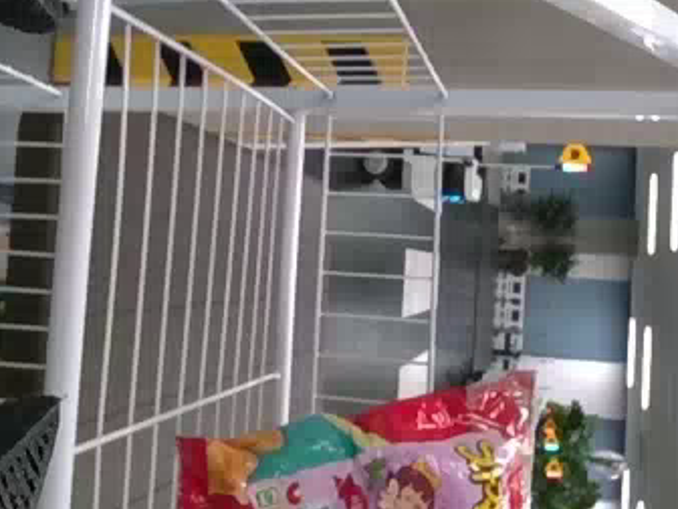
nearest pick (the surface at column 356, row 108, the surface at column 97, row 31) - the surface at column 97, row 31
the surface at column 182, row 451 camera distance - 15.1 inches
camera-to-surface at column 505, row 25 distance - 58.9 inches
the surface at column 85, row 142 camera range - 11.2 inches
sensor-to-surface at column 408, row 9 distance - 60.9 inches
3D distance between the surface at column 505, row 25 and the surface at column 356, row 108 - 42.7 inches
estimated depth of the surface at column 321, row 437 - 16.5 inches
true distance the surface at column 182, row 451 to the surface at column 85, row 142 - 6.6 inches
